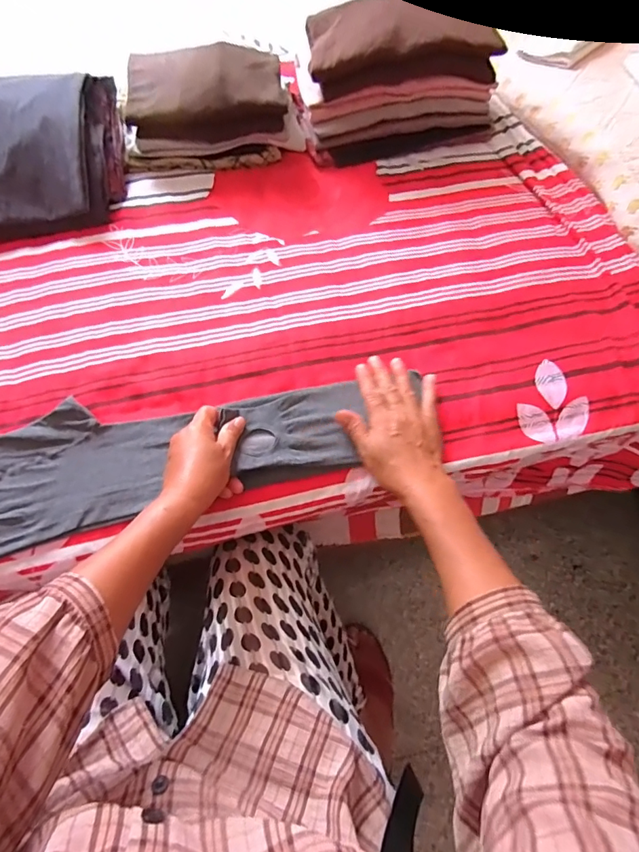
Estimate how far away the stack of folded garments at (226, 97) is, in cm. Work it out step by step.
Edge pixels: (124, 108), (296, 109)
Physical size: about 26.4 cm
Size in the image = sqrt((296 - 124)^2 + (109 - 108)^2) = 172 px
Focal length: about 450 px
Depth = focal length * physical size / size in the image = 450 * 26.4 / 172 = 69.1 cm
